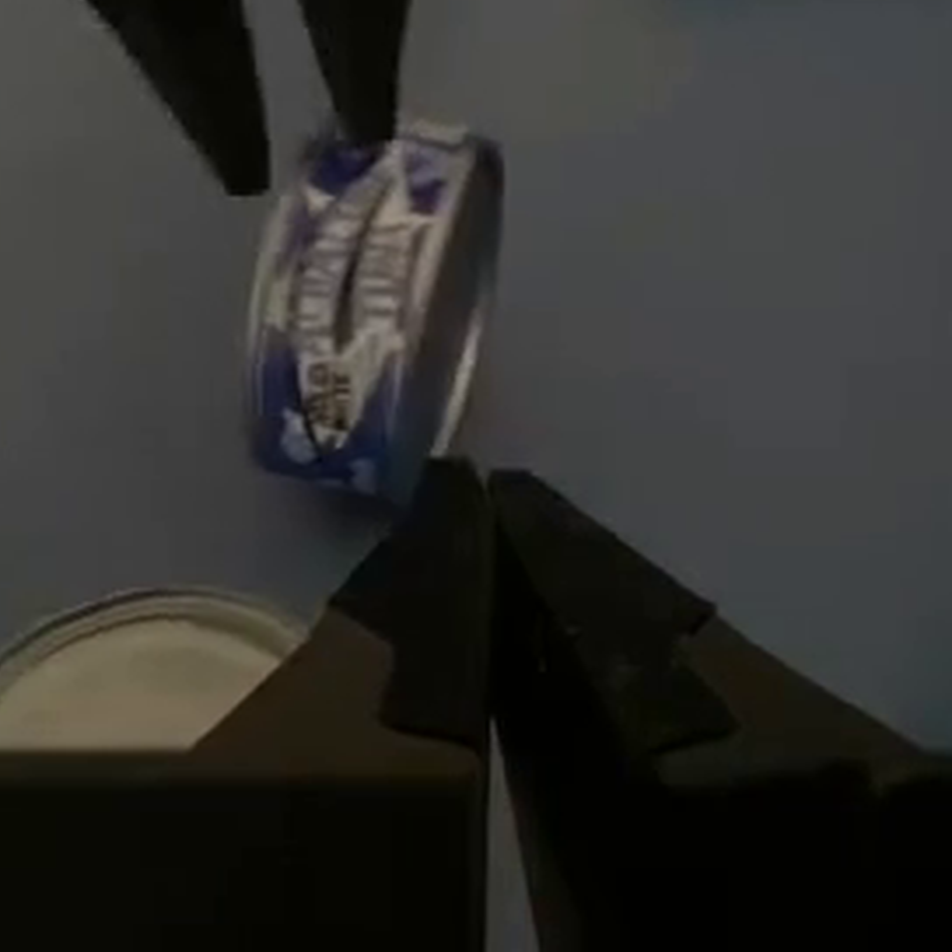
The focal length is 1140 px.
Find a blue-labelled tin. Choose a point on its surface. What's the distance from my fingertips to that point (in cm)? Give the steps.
Where the fingertips would meet: at (504, 529), depth ≈ 11.0 cm
Blue-labelled tin: at (372, 281), depth ≈ 23.2 cm
Forward = object depth - fingertip depth = 23.2 - 11.0 = 12.2 cm
Right of the fingertips ≈ -1.6 cm
Down from the fingertips ≈ -2.9 cm
Total distance = √(forward² + right² + down²) = √(12.2² + (-1.6)² + (-2.9)²) = 12.6 cm
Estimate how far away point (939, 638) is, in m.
0.239
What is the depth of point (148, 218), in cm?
35.4
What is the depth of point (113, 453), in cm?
29.0
